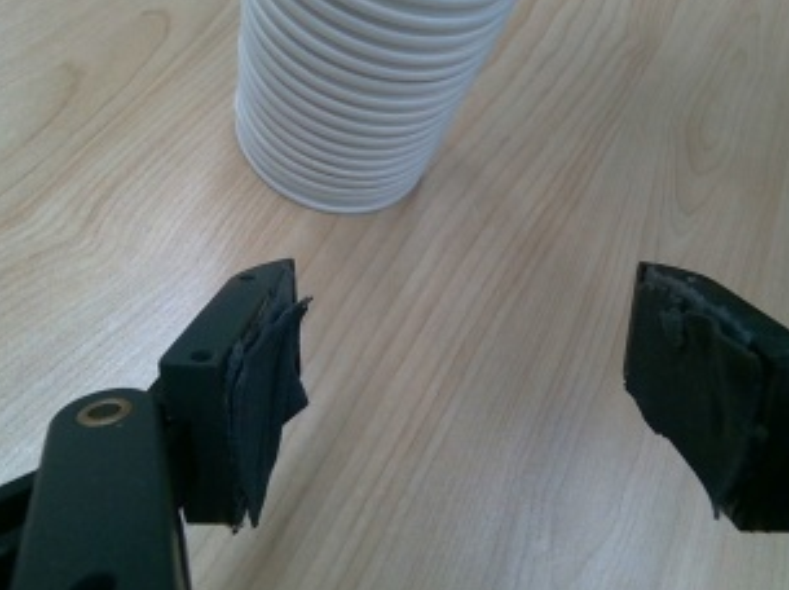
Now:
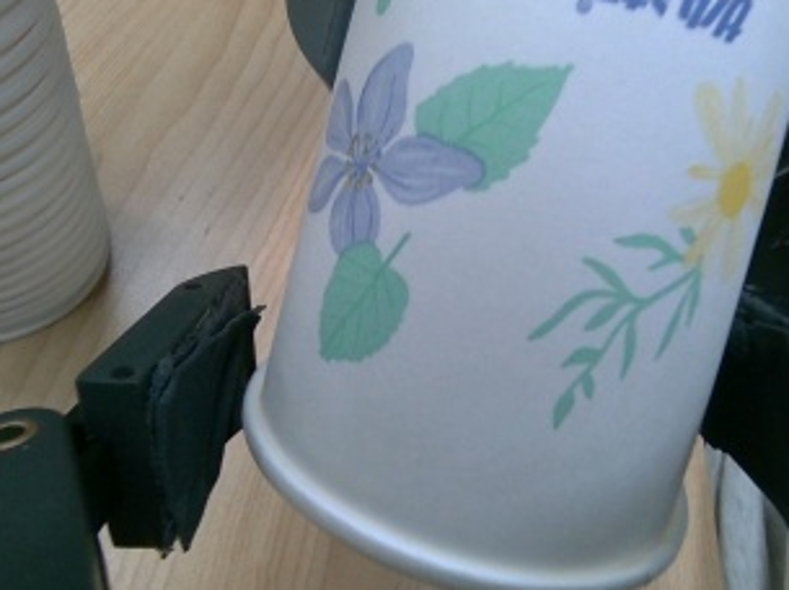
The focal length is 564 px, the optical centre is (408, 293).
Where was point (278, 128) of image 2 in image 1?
[564, 98]
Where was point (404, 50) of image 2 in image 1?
out of view
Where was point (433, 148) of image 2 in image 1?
out of view
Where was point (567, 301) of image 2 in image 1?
out of view
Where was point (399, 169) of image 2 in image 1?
out of view
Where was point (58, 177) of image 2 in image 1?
[461, 88]
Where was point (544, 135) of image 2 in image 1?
out of view
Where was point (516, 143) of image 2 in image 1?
out of view
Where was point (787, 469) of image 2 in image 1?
on the gripper
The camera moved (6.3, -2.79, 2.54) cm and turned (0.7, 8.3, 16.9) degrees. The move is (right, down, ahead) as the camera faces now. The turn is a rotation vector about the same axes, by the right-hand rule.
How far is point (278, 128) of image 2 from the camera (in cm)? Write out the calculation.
In image 1: (564, 98)
Lens distortion: small
Without the rotation = (564, 98) rotated by (-0.7, -8.3, -16.9) degrees = (419, 86)
Disparity in x = 419 - 278 = 141 px
Pixels from centre = 419 - 408 = 11 px
Depth = (focal length * move right - pixels from centre * move ahead) / disparity = (564 * 6.3 - 11 * 2.54) / 141 = (3553.2 - 27.94) / 141 = 3525.26 / 141 = 25.0 cm
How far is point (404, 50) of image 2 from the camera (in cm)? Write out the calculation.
In image 1: out of view, so can't triangulate
Depth ~ 5.7 cm
